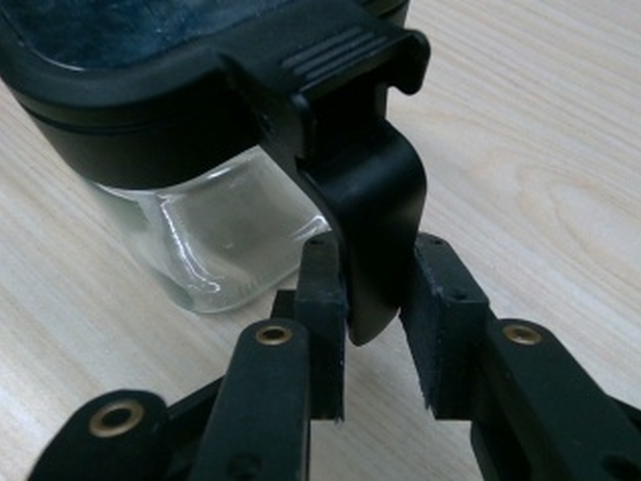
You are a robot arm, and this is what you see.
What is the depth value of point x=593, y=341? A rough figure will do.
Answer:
5in
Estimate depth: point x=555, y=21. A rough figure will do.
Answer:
8in
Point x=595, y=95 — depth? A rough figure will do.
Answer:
7in
